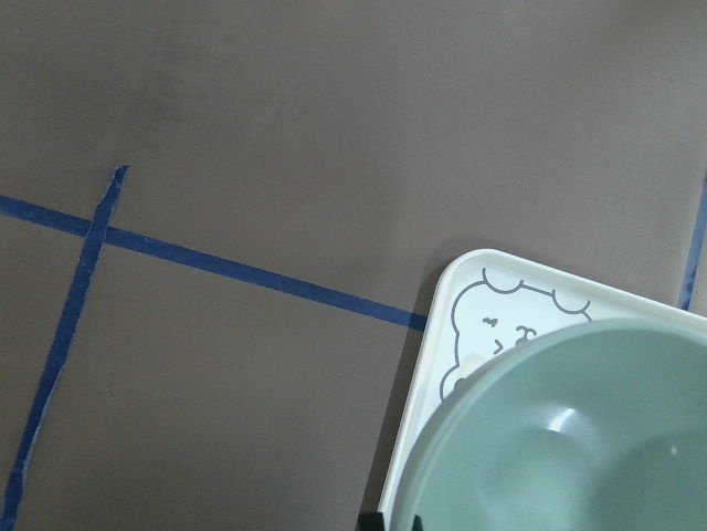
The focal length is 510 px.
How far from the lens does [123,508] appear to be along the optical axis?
0.29 metres

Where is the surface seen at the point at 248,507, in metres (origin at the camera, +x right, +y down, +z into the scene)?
(-0.063, 0.143, 0.307)

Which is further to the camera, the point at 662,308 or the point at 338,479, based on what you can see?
the point at 662,308

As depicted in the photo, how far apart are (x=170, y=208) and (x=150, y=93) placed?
6.7 cm

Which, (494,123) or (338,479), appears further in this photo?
(494,123)

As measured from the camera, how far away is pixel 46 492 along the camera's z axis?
0.28 meters

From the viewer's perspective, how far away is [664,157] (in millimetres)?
379

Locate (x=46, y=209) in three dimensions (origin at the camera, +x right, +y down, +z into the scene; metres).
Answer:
(-0.169, -0.032, 0.282)

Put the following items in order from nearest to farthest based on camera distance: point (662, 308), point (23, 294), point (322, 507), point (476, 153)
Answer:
point (23, 294)
point (322, 507)
point (476, 153)
point (662, 308)

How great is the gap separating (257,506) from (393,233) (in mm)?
186

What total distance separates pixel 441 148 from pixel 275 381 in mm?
182

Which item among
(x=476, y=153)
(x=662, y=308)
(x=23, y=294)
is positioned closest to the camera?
(x=23, y=294)

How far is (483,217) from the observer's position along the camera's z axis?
344mm

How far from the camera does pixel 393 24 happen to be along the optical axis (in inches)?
12.99

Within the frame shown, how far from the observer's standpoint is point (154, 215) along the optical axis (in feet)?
0.97

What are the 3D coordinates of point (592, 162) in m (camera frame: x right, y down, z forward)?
(0.169, -0.076, 0.365)

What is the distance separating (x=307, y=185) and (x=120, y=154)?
107mm

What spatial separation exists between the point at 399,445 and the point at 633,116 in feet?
0.94

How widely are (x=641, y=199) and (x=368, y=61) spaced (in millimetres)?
221

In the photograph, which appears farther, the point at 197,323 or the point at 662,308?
the point at 662,308

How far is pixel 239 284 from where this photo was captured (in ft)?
1.01

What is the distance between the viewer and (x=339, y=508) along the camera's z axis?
32.0 cm

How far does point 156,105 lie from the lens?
0.970ft
